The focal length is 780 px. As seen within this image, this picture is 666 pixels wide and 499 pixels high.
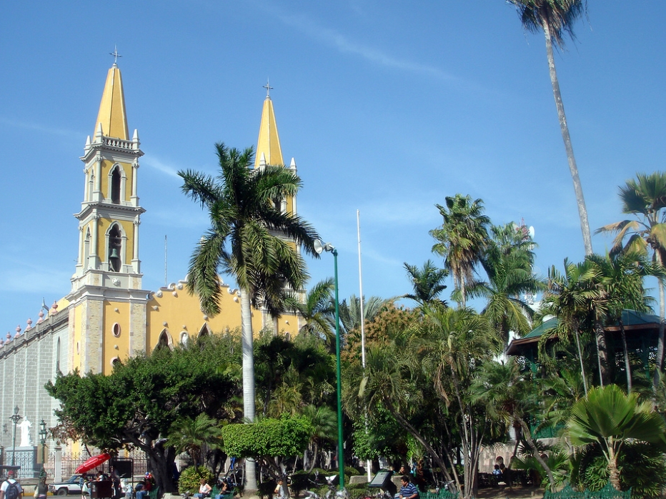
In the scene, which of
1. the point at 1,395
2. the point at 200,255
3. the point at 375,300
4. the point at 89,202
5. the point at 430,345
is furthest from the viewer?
the point at 1,395

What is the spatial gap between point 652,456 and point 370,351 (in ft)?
25.6

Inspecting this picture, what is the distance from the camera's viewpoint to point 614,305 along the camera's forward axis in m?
21.1

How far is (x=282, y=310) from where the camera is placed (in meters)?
27.9

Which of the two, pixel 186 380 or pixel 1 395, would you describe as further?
pixel 1 395

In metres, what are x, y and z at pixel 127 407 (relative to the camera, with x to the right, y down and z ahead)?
(-7.91, 6.08, 29.90)

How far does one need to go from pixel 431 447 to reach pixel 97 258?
2914 centimetres

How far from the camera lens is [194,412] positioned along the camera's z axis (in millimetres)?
31255

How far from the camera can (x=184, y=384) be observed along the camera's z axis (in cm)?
3056

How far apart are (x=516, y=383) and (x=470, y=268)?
493 inches

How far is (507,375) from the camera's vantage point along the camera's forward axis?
20.4 meters

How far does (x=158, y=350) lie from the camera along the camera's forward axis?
40211 millimetres

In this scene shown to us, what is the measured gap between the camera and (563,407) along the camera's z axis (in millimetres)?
20715

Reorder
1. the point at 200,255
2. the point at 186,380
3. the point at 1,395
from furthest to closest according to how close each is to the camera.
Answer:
the point at 1,395
the point at 186,380
the point at 200,255

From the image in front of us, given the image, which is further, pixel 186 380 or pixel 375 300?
pixel 375 300

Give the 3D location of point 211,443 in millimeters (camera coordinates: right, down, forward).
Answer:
(-4283, 6872, 27505)

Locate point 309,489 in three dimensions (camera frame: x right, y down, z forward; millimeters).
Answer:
(-751, 7751, 25158)

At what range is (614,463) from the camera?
16.9 meters

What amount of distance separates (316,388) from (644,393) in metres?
12.2

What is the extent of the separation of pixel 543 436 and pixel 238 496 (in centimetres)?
1117

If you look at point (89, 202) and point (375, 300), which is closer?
point (375, 300)

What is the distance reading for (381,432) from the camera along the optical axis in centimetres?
2541

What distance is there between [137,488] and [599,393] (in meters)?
18.8
